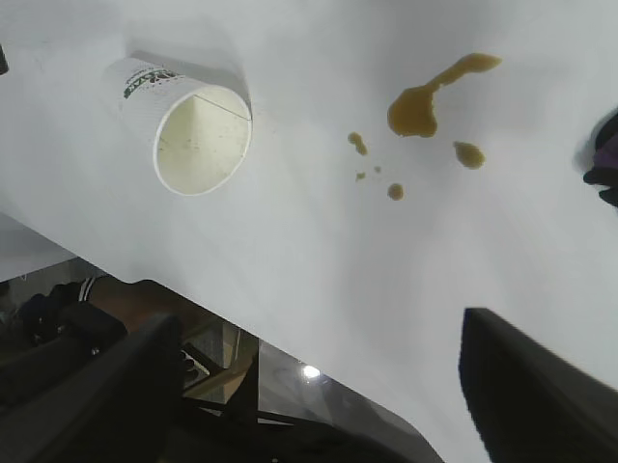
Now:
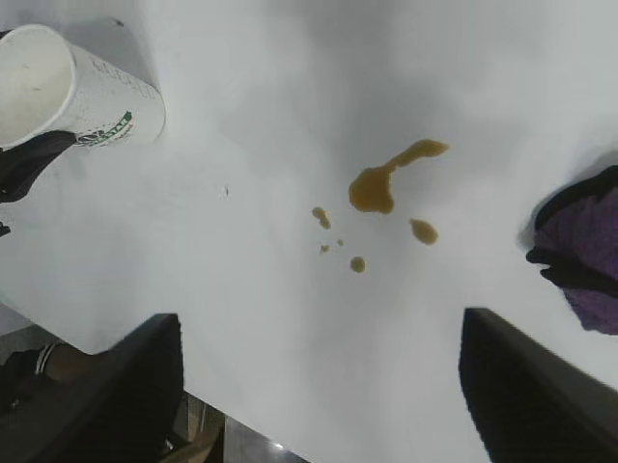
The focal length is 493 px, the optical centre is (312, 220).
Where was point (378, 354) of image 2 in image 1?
[416, 283]
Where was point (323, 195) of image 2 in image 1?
[360, 121]
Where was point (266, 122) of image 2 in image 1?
[298, 41]
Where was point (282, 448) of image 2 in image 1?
[318, 372]
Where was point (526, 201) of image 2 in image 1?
[586, 117]
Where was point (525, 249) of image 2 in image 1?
[583, 170]
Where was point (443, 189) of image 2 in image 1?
[492, 107]
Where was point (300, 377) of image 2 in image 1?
[336, 306]
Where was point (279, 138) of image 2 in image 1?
[312, 58]
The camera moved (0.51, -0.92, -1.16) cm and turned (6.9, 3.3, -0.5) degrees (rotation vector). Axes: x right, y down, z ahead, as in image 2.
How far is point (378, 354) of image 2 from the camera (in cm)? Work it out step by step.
Match in image 1: (416, 283)
Lens distortion: small
Corrected for the turn = (416, 283) rotated by (-6.9, -3.3, 0.5) degrees = (388, 344)
Parallax in x = 388 - 378 = 10 px
Pixels from centre = 388 - 312 = 76 px
Depth = (focal length * move right - pixels from centre * move ahead) / parallax = (493 * 0.51 - 76 * (-1.16)) / 10 = (251.43 - (-88.16)) / 10 = 339.59 / 10 = 34.0 cm
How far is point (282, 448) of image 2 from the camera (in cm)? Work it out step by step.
Match in image 1: (318, 372)
Lens distortion: small
Corrected for the turn = (318, 372) rotated by (-6.9, -3.3, 0.5) degrees = (288, 440)
Parallax in y = 440 - 448 = -8 px, too small to triangulate
Depth: about 41.4 cm
